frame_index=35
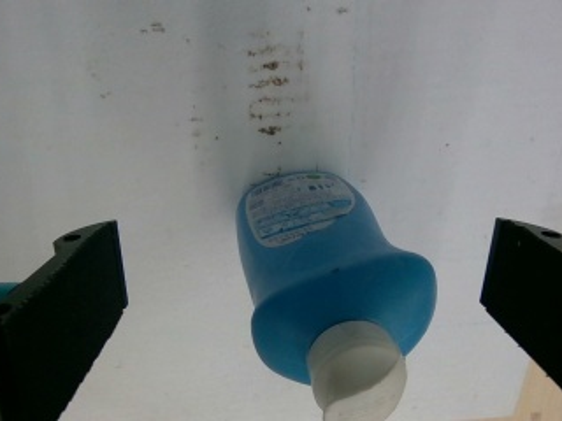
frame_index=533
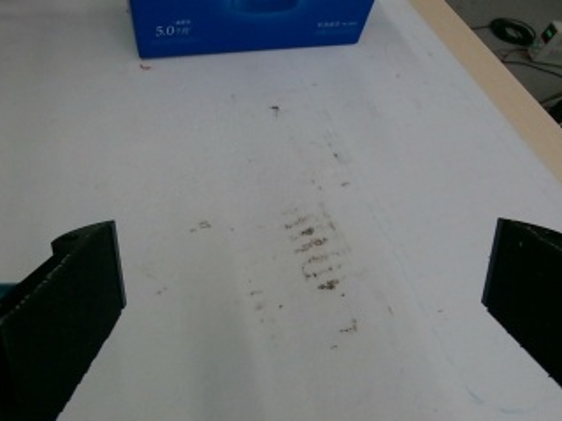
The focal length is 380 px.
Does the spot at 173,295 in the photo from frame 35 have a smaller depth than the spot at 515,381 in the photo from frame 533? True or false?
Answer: False
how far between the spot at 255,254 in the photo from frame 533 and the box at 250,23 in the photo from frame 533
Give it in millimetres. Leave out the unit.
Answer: 240
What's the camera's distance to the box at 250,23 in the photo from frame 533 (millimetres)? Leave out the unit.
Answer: 379
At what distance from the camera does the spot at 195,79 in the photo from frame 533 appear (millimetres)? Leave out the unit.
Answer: 371
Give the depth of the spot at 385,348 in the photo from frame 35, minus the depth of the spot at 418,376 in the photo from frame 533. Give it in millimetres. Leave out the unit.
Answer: -132
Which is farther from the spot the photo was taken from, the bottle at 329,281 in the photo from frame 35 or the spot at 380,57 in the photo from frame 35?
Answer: spot at 380,57 in the photo from frame 35
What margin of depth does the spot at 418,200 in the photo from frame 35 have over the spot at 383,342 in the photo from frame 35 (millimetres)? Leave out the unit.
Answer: 193
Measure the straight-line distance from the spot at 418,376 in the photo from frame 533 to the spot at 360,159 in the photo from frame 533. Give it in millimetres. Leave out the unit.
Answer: 185
